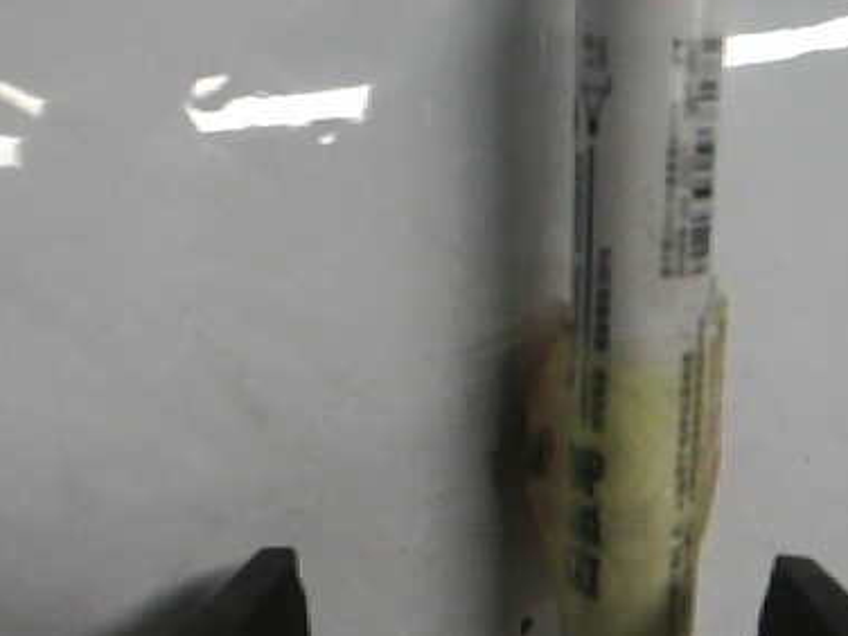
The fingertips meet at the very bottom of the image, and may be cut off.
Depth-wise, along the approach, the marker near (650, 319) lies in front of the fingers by 1.2 cm.
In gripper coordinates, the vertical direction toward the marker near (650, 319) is up.
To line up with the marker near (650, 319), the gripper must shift right.
